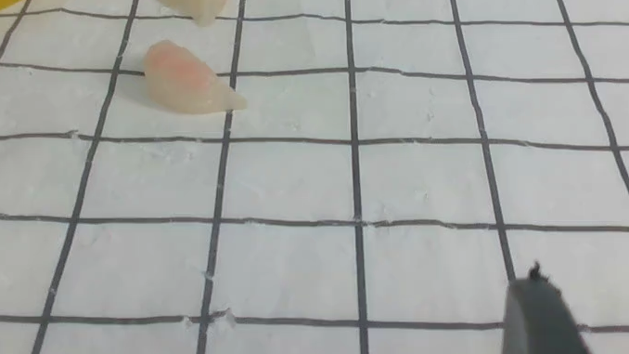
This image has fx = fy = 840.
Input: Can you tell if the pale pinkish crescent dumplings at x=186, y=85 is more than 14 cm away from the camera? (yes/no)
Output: Yes.
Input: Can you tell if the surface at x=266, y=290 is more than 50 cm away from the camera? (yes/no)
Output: No.
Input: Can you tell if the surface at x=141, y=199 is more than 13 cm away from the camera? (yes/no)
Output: Yes.
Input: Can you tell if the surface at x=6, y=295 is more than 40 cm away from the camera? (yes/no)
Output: No.
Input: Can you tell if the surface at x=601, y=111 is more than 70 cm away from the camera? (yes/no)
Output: No.
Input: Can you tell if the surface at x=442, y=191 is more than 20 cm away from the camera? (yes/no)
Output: Yes.
